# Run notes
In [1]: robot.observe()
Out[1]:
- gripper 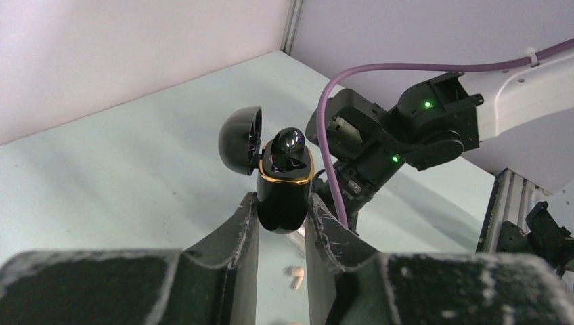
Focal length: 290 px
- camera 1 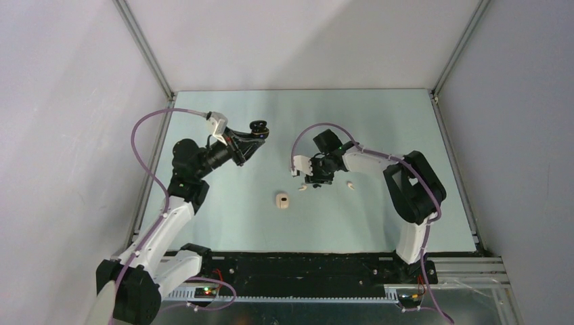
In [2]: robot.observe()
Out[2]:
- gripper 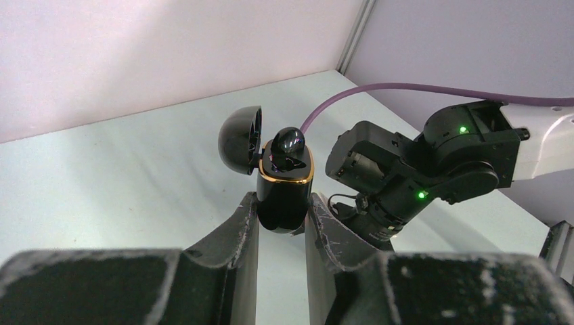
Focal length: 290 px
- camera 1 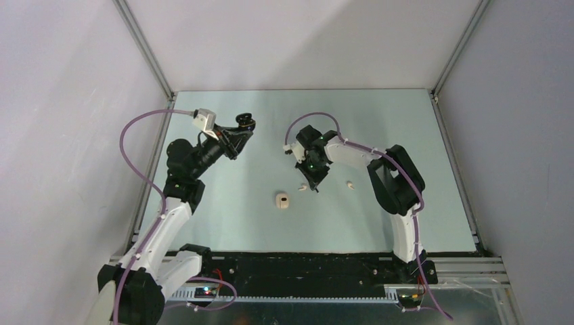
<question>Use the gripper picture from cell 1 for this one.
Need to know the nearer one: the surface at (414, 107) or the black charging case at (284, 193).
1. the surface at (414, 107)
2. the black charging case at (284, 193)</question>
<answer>2. the black charging case at (284, 193)</answer>
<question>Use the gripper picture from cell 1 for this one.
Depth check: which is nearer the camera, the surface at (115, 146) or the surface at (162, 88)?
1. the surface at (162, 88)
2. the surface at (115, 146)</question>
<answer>2. the surface at (115, 146)</answer>
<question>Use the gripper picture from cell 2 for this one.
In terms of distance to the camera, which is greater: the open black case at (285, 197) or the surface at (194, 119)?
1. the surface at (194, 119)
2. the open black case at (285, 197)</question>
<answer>1. the surface at (194, 119)</answer>
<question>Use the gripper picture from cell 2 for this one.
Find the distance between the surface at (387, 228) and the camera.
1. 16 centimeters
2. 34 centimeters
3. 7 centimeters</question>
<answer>2. 34 centimeters</answer>
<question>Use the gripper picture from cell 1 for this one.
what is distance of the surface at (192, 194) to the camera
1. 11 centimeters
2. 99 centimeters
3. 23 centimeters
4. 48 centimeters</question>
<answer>4. 48 centimeters</answer>
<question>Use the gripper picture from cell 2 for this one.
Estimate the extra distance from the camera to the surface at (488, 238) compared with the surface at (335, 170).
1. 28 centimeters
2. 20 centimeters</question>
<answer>1. 28 centimeters</answer>
